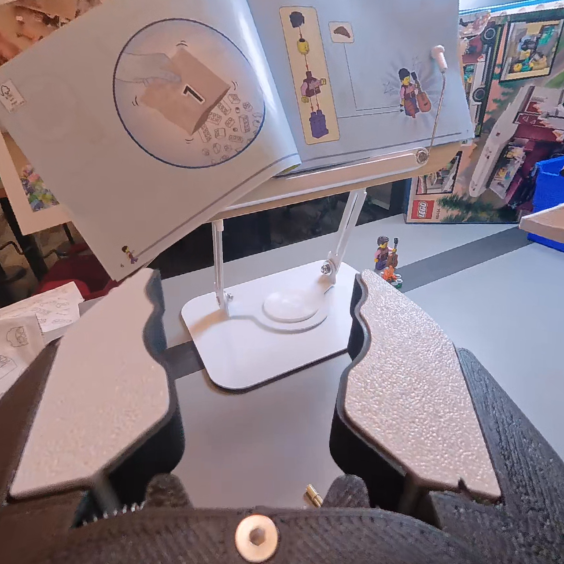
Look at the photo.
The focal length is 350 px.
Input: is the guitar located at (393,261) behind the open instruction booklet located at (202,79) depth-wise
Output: yes
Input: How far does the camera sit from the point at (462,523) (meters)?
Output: 0.056 meters or so.
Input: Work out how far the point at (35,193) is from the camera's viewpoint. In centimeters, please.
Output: Approximately 18.8 centimeters.
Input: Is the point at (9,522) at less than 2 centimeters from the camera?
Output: no
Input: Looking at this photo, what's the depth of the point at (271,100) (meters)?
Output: Around 0.224 meters.
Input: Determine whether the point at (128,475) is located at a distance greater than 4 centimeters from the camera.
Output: yes
